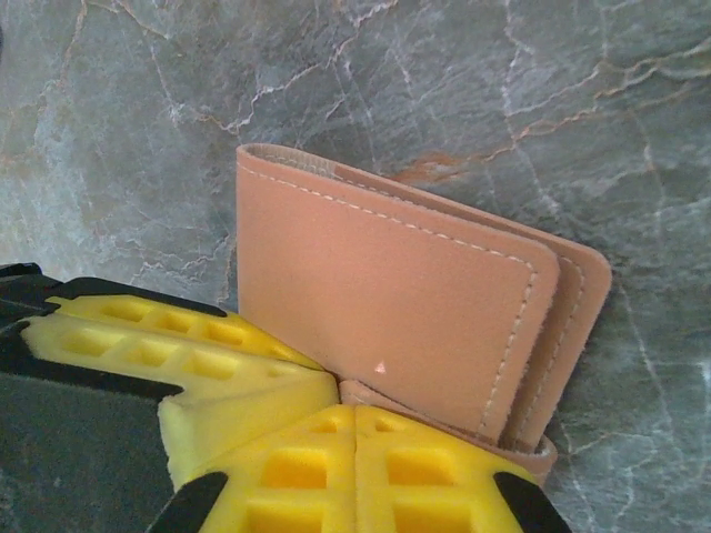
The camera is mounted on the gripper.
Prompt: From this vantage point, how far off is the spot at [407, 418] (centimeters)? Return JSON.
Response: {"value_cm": 8}

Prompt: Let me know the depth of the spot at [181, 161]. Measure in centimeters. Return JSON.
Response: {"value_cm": 13}

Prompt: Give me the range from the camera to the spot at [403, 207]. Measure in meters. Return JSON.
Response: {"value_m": 0.08}

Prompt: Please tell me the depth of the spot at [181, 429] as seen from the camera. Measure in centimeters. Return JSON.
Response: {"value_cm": 7}

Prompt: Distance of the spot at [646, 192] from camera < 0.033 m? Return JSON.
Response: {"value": false}

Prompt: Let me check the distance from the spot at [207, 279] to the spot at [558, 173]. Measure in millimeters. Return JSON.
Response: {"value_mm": 110}

